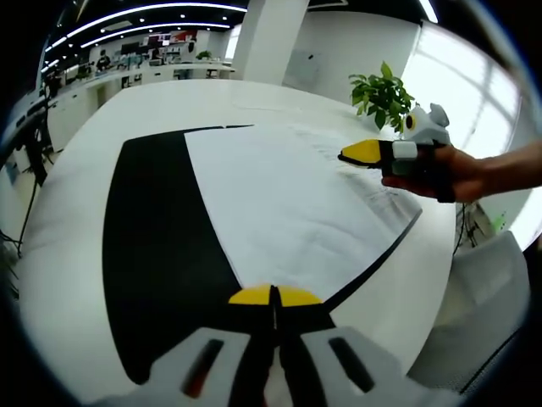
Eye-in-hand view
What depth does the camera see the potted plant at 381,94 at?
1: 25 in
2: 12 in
1
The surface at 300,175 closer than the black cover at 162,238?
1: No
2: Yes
1
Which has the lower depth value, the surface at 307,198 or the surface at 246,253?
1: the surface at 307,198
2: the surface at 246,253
2
